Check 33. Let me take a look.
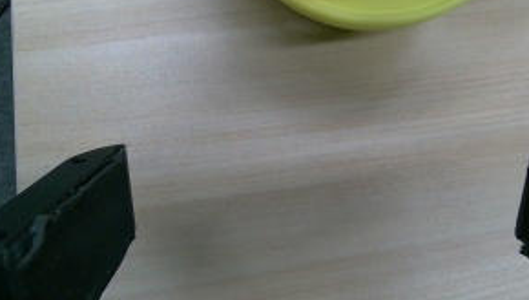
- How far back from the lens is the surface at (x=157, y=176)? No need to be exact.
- Looks like 131 millimeters.
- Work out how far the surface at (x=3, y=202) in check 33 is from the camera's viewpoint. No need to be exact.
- Looks like 773 millimeters.
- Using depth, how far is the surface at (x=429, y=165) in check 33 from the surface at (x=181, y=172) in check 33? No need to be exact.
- Straight line: 84 millimeters.
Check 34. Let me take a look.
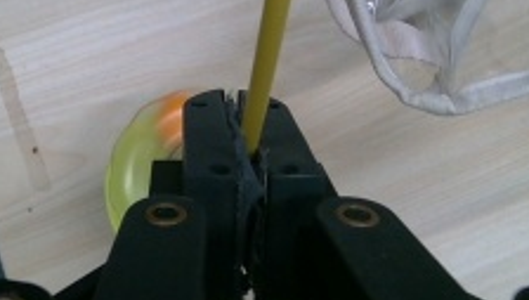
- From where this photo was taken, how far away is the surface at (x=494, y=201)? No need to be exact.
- About 307 millimeters.
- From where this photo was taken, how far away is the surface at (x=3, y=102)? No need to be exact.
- It's roughly 269 millimeters from the lens.
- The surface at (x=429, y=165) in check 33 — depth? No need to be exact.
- Roughly 134 millimeters from the viewpoint.
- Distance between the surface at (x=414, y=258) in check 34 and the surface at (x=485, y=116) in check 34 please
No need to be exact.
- Around 267 millimeters.
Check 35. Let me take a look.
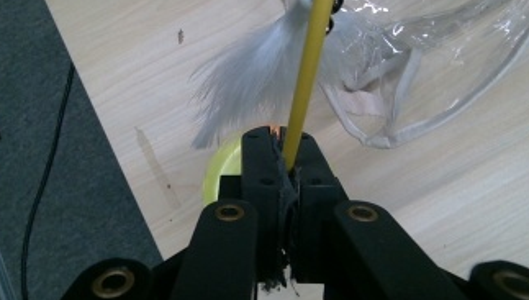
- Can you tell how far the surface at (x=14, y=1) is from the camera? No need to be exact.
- Somewhere near 1061 millimeters.
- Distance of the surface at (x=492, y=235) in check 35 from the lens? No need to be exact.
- It's roughly 332 millimeters from the lens.
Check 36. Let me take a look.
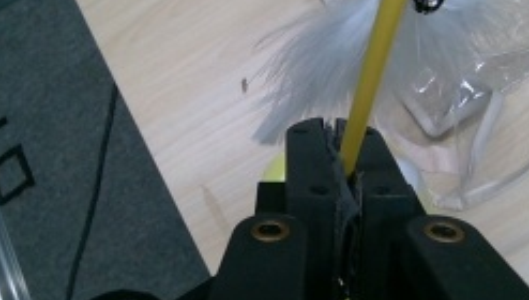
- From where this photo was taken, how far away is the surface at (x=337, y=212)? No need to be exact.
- Its depth is about 88 millimeters.
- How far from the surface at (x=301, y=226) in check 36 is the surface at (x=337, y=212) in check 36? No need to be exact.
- Straight line: 14 millimeters.
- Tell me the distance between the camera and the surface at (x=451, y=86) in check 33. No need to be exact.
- Depth: 138 millimeters.
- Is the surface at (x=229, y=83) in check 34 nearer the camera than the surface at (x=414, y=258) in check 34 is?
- no
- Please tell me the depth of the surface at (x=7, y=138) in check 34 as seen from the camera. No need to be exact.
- 267 millimeters, roughly.
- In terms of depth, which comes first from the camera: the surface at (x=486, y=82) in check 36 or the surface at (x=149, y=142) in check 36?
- The surface at (x=486, y=82) in check 36.
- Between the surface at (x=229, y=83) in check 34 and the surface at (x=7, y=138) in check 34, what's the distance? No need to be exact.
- About 128 millimeters apart.
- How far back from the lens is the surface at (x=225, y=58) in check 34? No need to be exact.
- The depth is 293 millimeters.
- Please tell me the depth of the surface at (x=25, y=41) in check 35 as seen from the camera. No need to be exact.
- Roughly 1045 millimeters.
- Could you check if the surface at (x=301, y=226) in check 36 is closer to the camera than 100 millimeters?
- yes
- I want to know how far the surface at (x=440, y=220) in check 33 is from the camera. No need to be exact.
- Roughly 131 millimeters from the viewpoint.
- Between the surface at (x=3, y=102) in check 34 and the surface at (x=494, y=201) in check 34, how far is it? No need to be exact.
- I'd say 279 millimeters.
